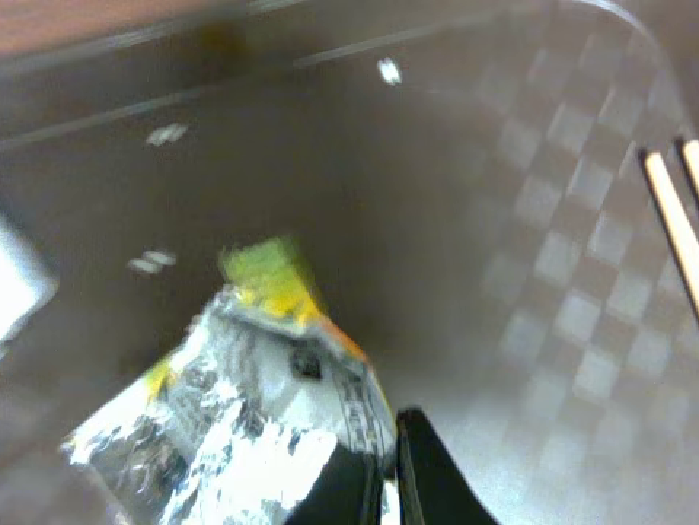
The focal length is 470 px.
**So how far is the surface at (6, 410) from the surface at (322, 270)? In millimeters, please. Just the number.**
85

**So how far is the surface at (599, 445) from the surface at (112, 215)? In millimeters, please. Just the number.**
146

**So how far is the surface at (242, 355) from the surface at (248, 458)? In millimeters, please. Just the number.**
22

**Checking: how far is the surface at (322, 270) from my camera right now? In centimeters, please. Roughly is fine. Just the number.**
13

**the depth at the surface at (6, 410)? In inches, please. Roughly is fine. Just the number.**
5

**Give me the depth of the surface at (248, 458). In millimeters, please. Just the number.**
102

